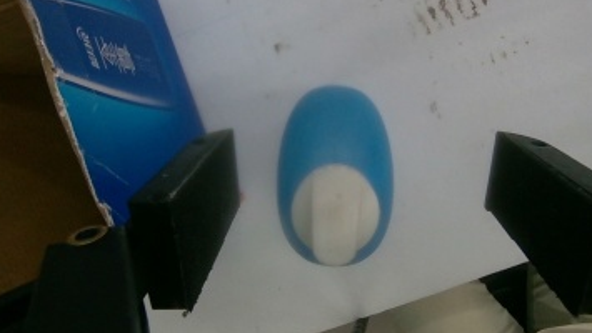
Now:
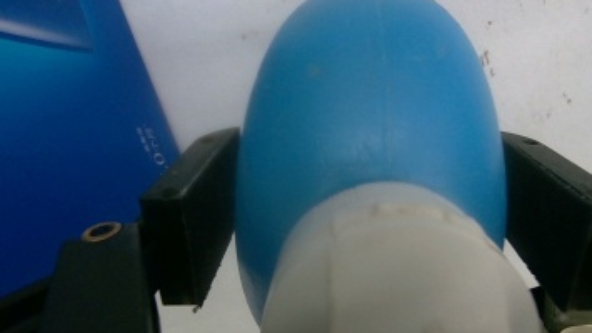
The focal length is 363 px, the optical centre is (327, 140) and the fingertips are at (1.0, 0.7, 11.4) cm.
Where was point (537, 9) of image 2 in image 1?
[467, 72]
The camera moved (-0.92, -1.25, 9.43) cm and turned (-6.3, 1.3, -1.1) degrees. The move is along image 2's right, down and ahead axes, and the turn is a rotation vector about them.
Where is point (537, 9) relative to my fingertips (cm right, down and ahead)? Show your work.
Same point in image 1: (467, 72)
Lens distortion: small
With the camera's turn undone = (467, 72) rotated by (6.3, -1.3, 1.1) degrees = (463, 33)
Disparity in x = 463 − 537 = -74 px
Pixels from centre = 463 − 327 = 136 px
Depth = (focal length × move right − pixels from centre × move ahead) / disparity = (363 × (-0.92) − 136 × 9.43) / (-74) = (-333.96 − 1282.48) / (-74) = -1616.44 / (-74) = 21.8 cm
Right of the camera ≈ 12.8 cm
Down from the camera ≈ -8.0 cm
From the fingertips = (right, down, depth) − fingertips = (12.8, -8.0, 21.8) − (1.0, 0.7, 11.4) = (11.8, -8.7, 10.4) cm
Would the fingertips close on that exact spot? no
